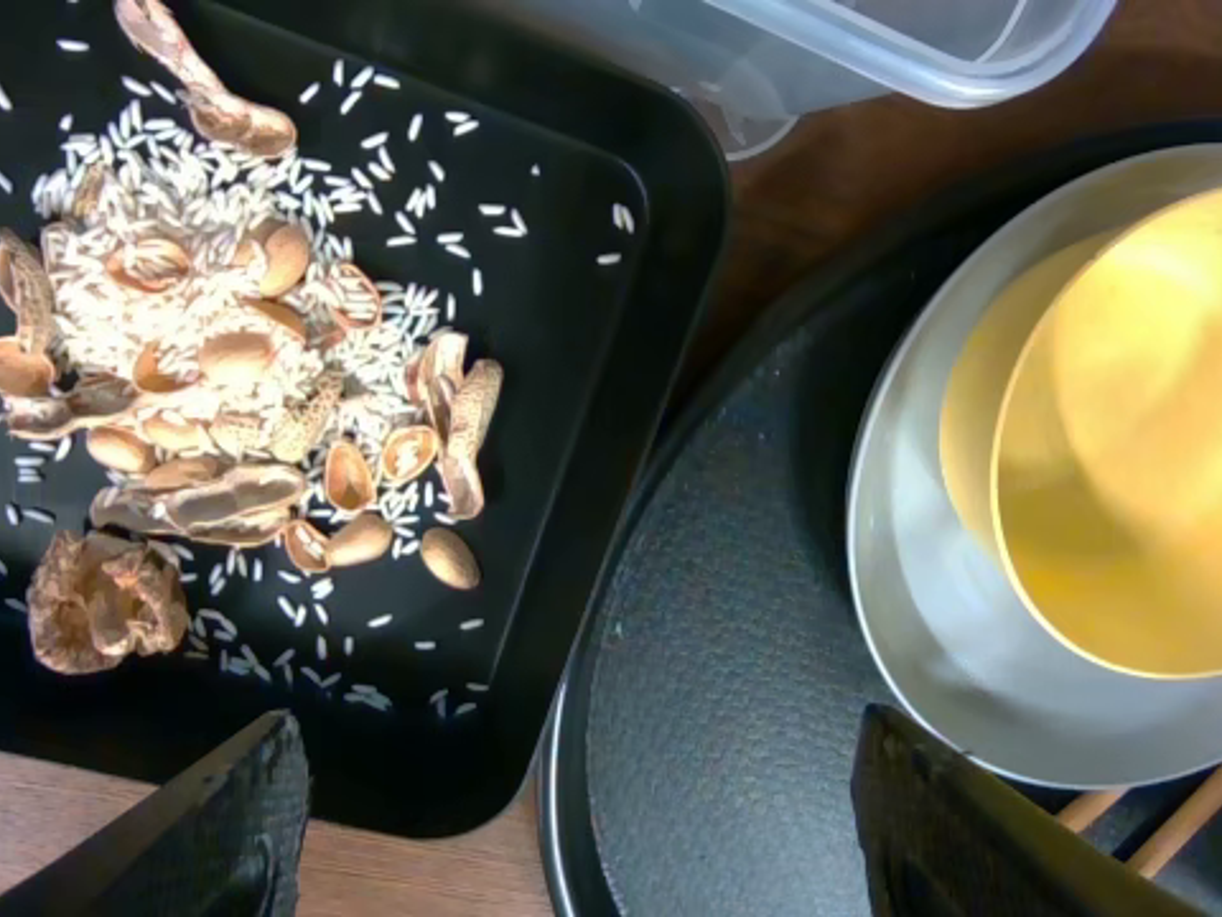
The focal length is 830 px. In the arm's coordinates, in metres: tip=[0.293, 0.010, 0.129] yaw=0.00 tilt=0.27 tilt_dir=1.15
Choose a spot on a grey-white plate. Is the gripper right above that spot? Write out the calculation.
Grey-white plate: pixel (1062, 724)
Where the gripper would land: (529, 480)
Gap right in the picture ≈ 0.169 m
Gap up in the picture ≈ -0.083 m
Picture right, in the arm's axes = (cos(yaw), sin(yaw)) = (cos(0.00), sin(0.00)) = (1.000, 0.000)
Picture up, in the arm's axes = (-sin(yaw), cos(yaw)) = (0.000, 1.000)
Move = gap right · picture right + gap up · picture up = 0.169 · (1.000, 0.000) + (-0.083) · (0.000, 1.000) = (0.169, -0.083) m
Target = tip + move = (0.293, 0.010) + (0.169, -0.083) = (0.462, -0.073) m
Length of the move = √(0.169² + (-0.083)²) = 0.188 m
Lined up (within 0.02 m)? 0.188 ≥ 0.02, so no
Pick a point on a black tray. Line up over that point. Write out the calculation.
Black tray: pixel (589, 141)
Where the gripper would land: (529, 480)
Gap right in the picture ≈ 0.016 m
Gap up in the picture ≈ 0.088 m
Picture right, in the arm's axes = (cos(yaw), sin(yaw)) = (cos(0.00), sin(0.00)) = (1.000, 0.000)
Picture up, in the arm's axes = (-sin(yaw), cos(yaw)) = (0.000, 1.000)
Move = gap right · picture right + gap up · picture up = 0.016 · (1.000, 0.000) + 0.088 · (0.000, 1.000) = (0.016, 0.088) m
Target = tip + move = (0.293, 0.010) + (0.016, 0.088) = (0.309, 0.098) m
Length of the move = √(0.016² + 0.088²) = 0.089 m
Lined up before moving (within 0.02 m)? 0.089 ≥ 0.02, so no
